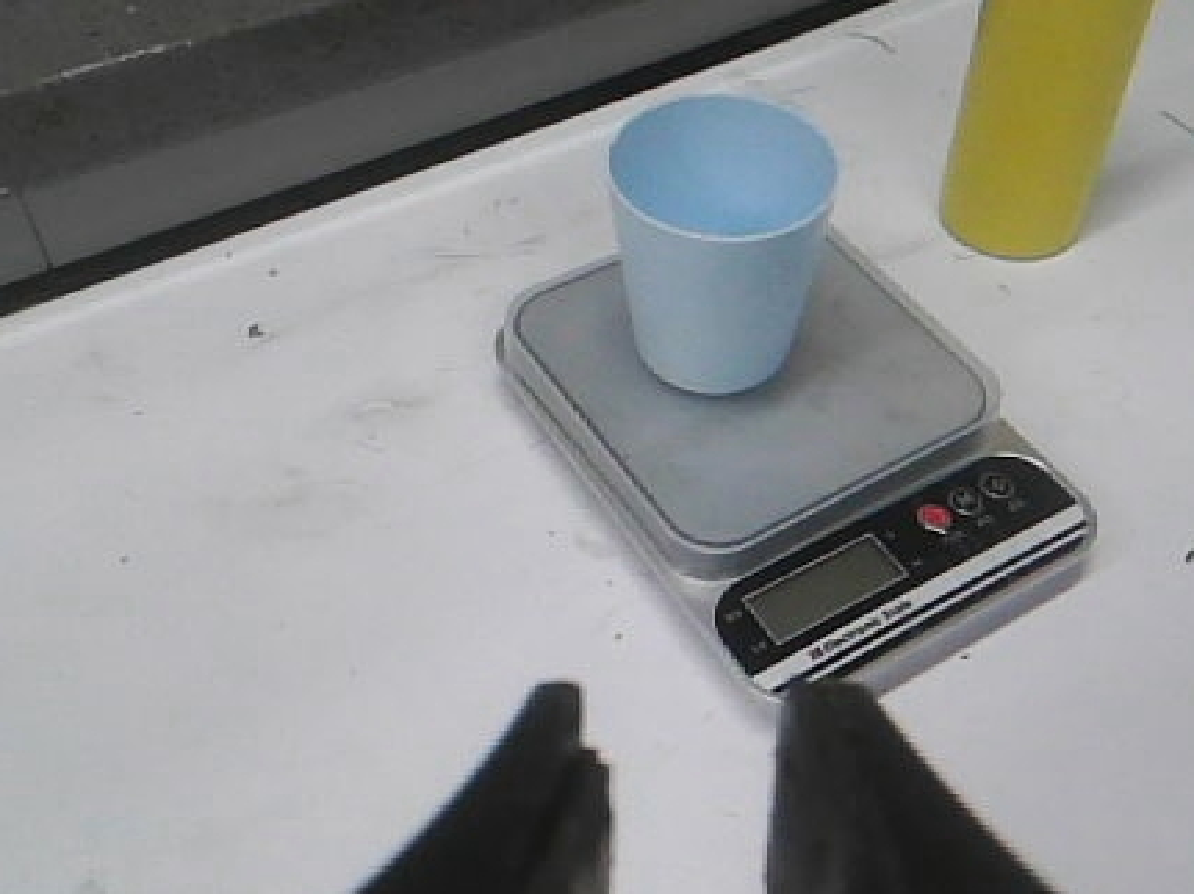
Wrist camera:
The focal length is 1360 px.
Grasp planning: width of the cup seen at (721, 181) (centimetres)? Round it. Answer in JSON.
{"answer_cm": 6}
